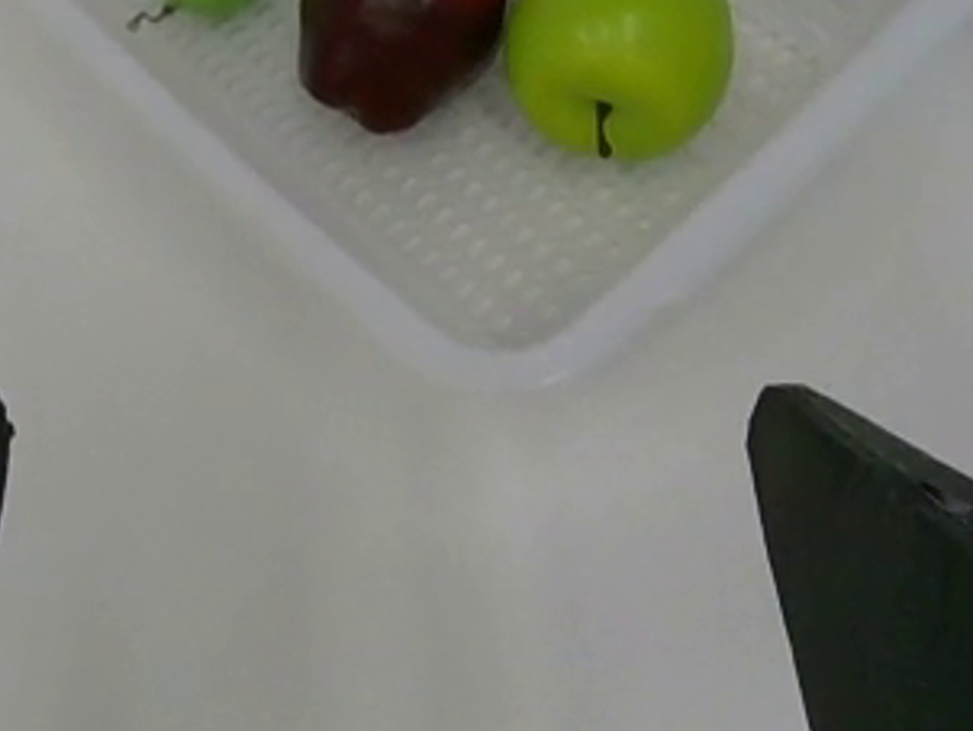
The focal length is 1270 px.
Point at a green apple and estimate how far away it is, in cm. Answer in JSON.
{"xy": [623, 27], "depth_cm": 41.9}
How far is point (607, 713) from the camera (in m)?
0.39
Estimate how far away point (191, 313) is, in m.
0.47
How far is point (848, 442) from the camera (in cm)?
12.3
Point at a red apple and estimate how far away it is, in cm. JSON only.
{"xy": [401, 4], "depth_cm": 43.8}
